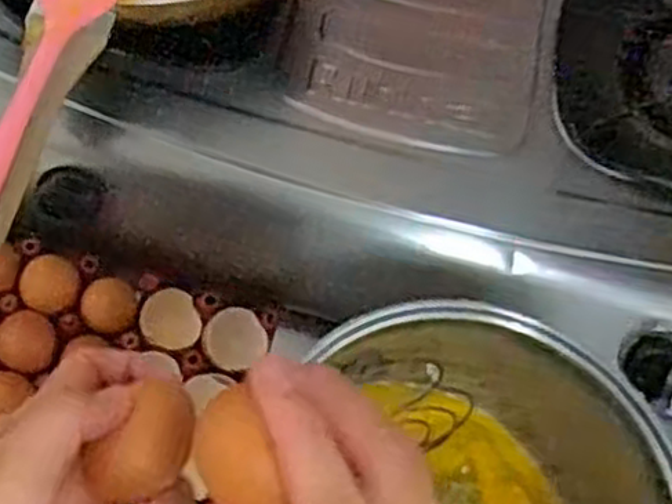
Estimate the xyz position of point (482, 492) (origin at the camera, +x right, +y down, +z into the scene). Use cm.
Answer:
(9.6, 16.7, 69.6)

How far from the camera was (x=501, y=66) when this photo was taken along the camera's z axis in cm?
72.6

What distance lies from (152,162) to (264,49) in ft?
0.378

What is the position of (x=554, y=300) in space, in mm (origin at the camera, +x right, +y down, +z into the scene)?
(147, 33, 713)

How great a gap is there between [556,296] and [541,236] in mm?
44

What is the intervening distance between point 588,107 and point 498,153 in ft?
0.231

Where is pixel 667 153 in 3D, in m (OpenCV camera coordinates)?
(0.223, -0.070, 0.724)

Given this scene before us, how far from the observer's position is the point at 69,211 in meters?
0.653

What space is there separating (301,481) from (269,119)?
43.4 centimetres

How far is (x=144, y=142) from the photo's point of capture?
0.667 meters

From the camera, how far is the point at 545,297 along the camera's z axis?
71.9 cm

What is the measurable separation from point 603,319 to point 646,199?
0.091m

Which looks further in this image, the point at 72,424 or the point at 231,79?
the point at 231,79

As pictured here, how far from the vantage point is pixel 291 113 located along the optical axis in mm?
693

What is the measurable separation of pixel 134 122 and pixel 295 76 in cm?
12.1

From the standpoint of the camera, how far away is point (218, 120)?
2.244ft

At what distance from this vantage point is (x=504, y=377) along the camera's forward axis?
74.9 centimetres

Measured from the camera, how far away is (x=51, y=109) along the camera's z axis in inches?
19.85

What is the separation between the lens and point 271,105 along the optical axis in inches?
27.04
